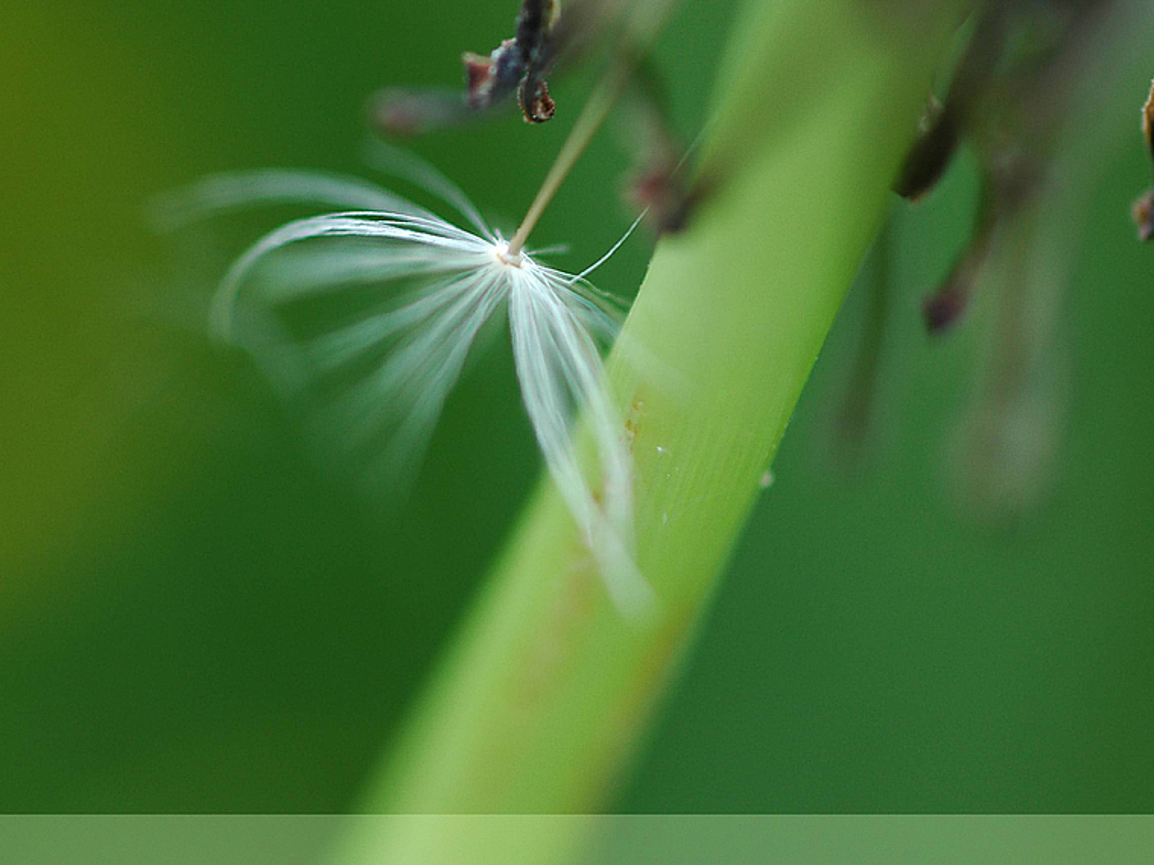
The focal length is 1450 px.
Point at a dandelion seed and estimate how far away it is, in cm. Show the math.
Position in the image: (427, 330)
Endpoints: (209, 180), (633, 476)
Size in the image = √((633 − 209)² + (476 − 180)²) = 517 px
Actual size ≈ 1.1 cm
Depth = focal length × actual size ÷ size in the image = 1450 × 1.1 ÷ 517 = 3.1 cm
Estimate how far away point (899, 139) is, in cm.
2.4
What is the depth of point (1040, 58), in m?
0.023
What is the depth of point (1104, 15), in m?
0.023
